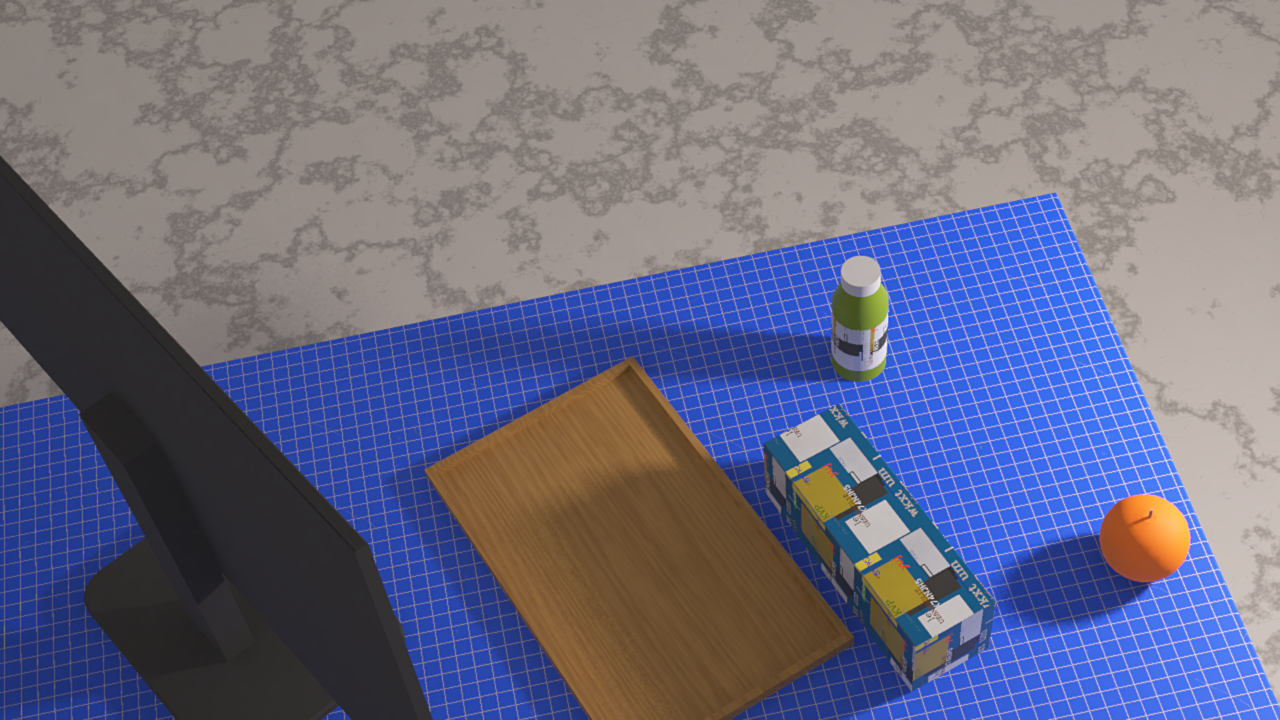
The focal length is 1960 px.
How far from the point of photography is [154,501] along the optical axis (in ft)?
4.22

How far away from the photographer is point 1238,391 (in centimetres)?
232.7

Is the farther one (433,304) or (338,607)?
(433,304)

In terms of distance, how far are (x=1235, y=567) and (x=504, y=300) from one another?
94.2 cm

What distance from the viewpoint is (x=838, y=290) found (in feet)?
4.98

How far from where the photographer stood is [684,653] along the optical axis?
144.4 centimetres

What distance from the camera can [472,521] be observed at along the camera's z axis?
152.5 centimetres

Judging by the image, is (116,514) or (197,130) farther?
(197,130)

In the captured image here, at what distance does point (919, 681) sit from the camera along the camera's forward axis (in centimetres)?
140.8

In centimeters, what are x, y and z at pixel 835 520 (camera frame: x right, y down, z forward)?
(14.2, 11.6, 142.2)

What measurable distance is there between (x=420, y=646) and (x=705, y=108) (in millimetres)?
1341

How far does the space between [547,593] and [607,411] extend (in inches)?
6.71

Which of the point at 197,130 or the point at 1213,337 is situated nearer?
the point at 1213,337

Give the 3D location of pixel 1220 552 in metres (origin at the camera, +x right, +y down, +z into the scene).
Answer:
(0.652, 0.216, 2.202)

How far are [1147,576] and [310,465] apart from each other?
0.65 meters

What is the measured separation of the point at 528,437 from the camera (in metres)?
1.57

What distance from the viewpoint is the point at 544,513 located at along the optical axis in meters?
1.52
